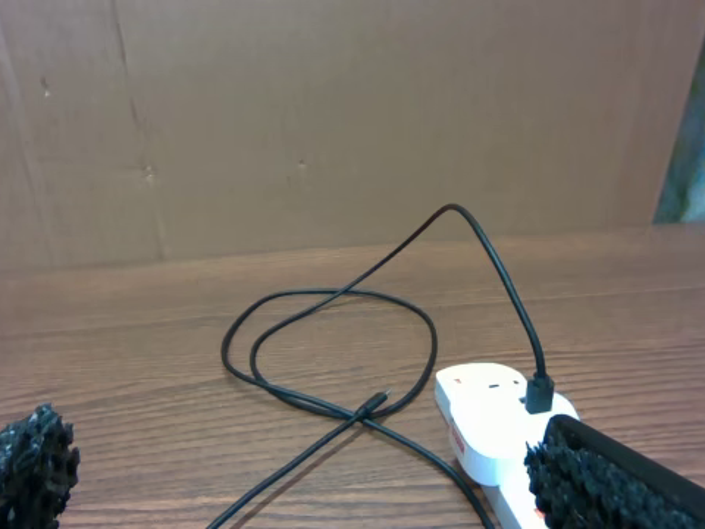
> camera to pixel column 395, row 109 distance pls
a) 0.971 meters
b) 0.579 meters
b) 0.579 meters
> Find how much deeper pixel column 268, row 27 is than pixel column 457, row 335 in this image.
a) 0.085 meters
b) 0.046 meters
a) 0.085 meters
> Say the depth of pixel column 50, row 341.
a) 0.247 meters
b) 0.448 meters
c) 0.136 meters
b) 0.448 meters
